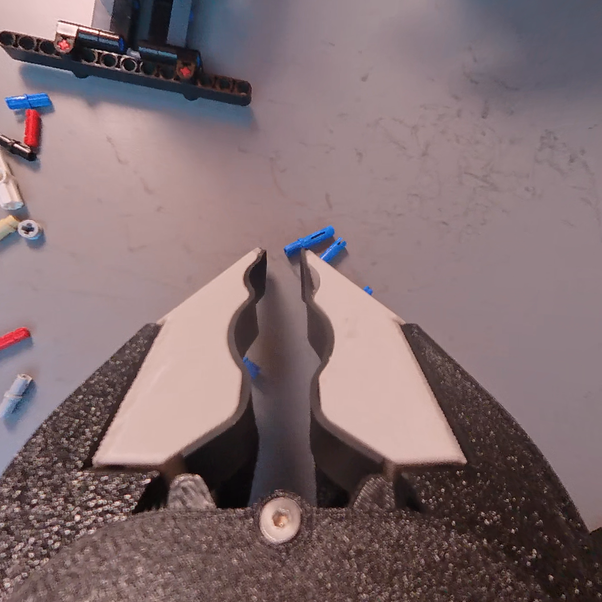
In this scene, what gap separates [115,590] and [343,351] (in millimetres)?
60

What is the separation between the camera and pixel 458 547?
5.1 centimetres

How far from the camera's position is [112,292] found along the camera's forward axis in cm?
14.8

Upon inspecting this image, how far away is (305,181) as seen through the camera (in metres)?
0.17

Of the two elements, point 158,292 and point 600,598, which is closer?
point 600,598

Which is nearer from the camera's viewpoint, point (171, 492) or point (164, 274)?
point (171, 492)

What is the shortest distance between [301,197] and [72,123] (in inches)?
4.13

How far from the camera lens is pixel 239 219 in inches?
6.29

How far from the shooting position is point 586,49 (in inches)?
7.83

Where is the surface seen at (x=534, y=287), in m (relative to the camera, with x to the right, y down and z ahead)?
(0.113, -0.007, 0.179)

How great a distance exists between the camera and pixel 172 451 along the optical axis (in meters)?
0.07

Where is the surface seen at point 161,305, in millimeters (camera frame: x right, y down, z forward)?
(-60, 2, 150)

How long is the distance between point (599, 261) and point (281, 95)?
0.587 ft

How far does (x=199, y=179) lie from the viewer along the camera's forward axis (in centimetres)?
15.9

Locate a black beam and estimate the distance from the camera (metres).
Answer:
(122, 64), 0.146 metres

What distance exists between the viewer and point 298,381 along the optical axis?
6.16 inches

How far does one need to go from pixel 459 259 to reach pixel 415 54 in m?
0.11
